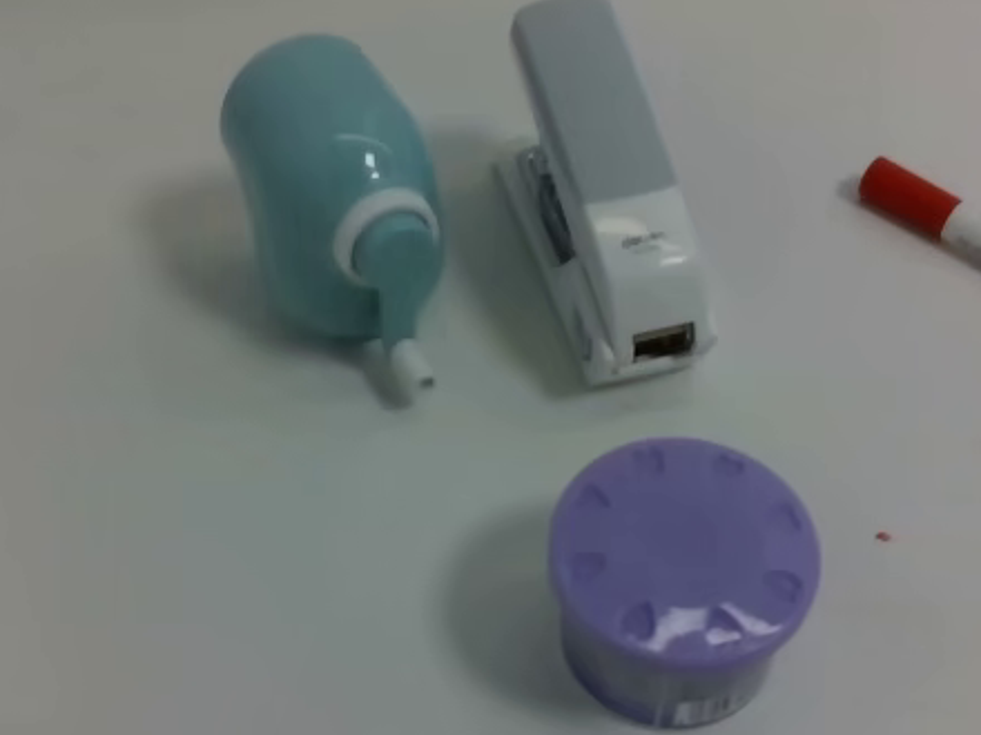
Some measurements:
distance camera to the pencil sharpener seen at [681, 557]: 0.364 meters
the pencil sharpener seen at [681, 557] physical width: 0.069 meters
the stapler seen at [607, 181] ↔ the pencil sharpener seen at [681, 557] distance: 0.140 meters
